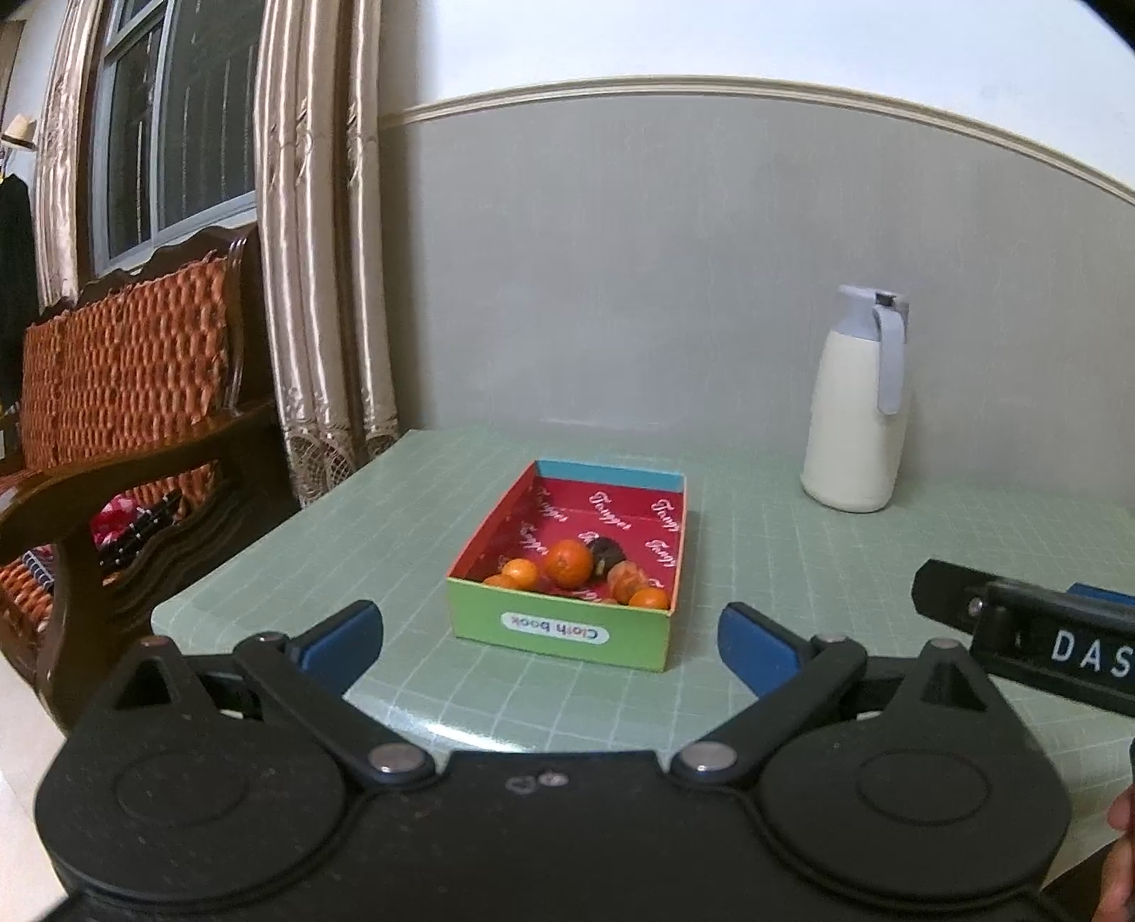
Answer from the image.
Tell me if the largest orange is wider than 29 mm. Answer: Yes.
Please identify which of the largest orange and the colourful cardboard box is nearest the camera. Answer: The largest orange.
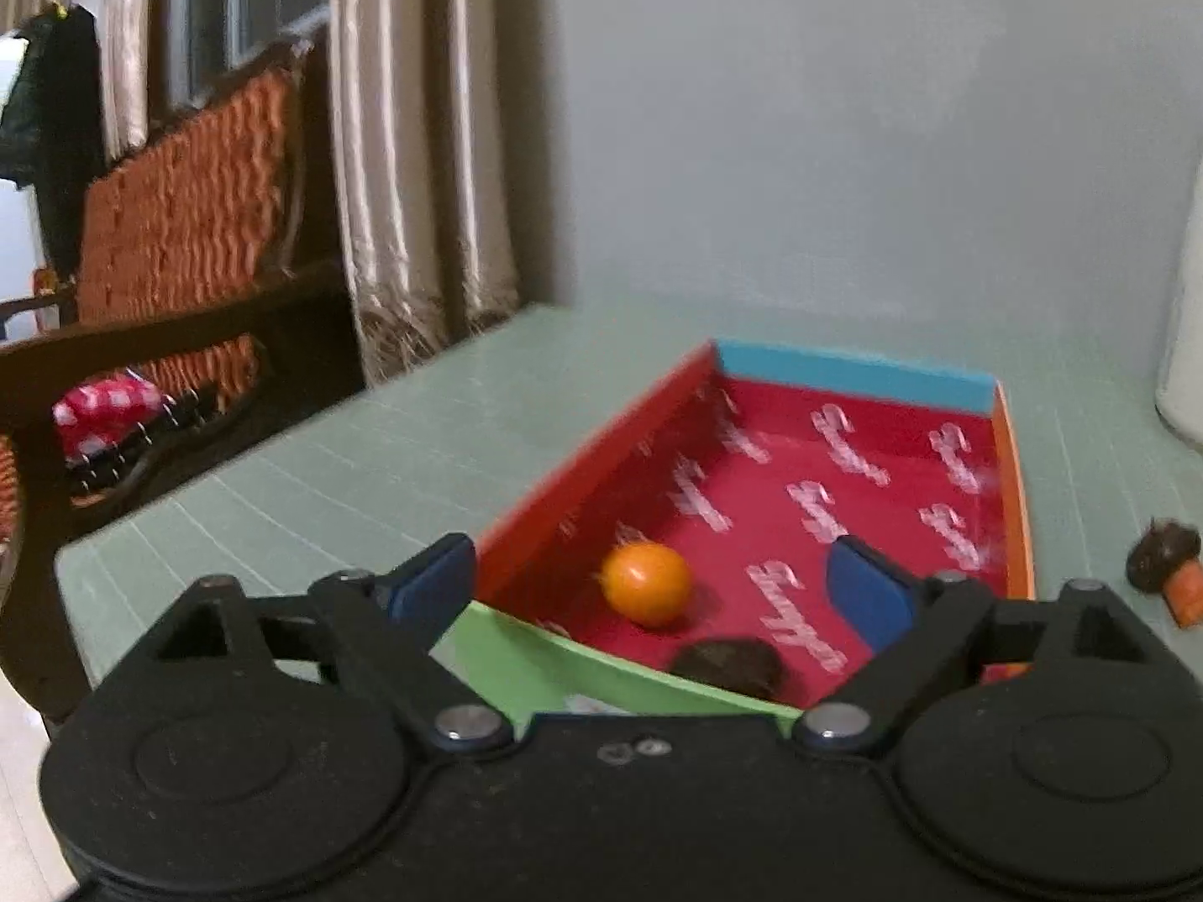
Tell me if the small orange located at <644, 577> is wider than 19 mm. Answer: Yes.
